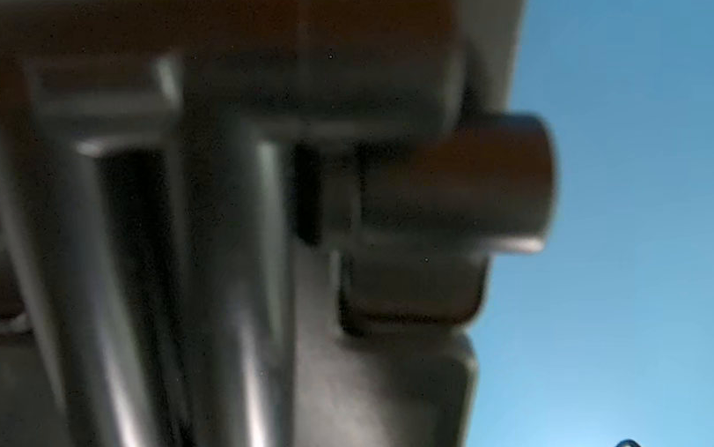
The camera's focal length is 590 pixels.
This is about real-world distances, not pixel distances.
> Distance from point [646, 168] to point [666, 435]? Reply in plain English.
The distance separating point [666, 435] and point [646, 168] is roughly 26.3 cm.
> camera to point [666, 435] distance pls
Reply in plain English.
The distance between the lens and point [666, 435] is 72.8 cm.
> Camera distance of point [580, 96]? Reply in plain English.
The camera sees point [580, 96] at a depth of 67.7 cm.
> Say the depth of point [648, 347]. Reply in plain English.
The depth of point [648, 347] is 71.4 cm.
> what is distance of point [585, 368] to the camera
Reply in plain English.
Point [585, 368] lies at roughly 73.0 cm from the camera.
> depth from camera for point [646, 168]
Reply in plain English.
Point [646, 168] sits 68.0 cm from the camera.
